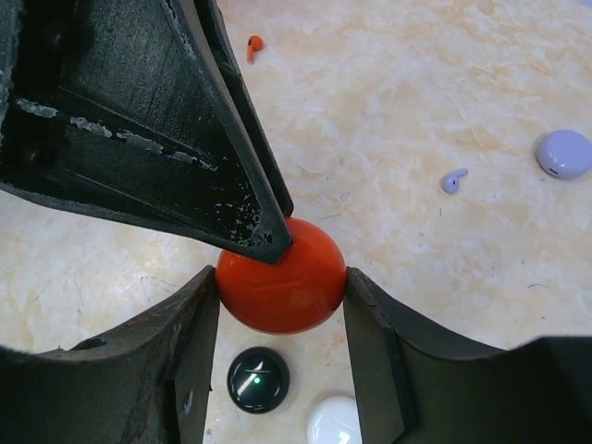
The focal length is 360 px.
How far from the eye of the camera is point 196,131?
91mm

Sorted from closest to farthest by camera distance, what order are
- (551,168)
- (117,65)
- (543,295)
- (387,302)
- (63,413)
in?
(63,413) < (117,65) < (387,302) < (543,295) < (551,168)

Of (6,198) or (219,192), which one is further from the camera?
(6,198)

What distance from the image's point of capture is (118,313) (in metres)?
0.312

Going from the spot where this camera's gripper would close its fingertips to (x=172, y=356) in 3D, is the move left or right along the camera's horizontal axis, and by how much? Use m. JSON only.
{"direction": "left", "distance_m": 0.025}

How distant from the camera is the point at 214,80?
0.282 feet

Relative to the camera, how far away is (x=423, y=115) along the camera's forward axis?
0.379 meters

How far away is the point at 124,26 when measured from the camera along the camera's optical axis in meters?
0.079

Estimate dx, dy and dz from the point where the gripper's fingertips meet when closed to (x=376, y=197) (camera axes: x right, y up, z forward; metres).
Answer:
(0.081, 0.046, 0.198)

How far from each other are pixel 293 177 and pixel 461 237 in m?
0.166

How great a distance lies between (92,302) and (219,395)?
13.8 cm

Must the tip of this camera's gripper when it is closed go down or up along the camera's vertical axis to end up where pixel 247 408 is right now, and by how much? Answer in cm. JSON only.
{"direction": "down", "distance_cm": 11.7}

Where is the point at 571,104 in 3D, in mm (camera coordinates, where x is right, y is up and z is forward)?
(294, 128, 382)

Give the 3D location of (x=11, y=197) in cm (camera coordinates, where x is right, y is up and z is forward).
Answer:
(-27.8, 2.7, 35.0)

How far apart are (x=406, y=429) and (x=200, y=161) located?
0.078 metres

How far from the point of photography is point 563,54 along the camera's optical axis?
1.332ft

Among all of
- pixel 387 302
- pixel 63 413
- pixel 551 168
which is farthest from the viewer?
pixel 551 168

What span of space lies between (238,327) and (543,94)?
1.306 feet

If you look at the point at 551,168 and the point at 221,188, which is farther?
the point at 551,168

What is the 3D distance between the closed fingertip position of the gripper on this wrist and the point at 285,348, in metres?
0.173

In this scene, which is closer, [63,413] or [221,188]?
[63,413]

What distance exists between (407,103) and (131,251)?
12.38 inches

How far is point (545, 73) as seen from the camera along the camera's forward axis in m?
0.397

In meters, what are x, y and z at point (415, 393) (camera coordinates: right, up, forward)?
(0.023, -0.032, 0.068)

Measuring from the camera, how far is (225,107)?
0.089 m

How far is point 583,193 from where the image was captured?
1.138 feet

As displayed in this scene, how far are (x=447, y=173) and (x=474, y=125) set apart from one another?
67 mm
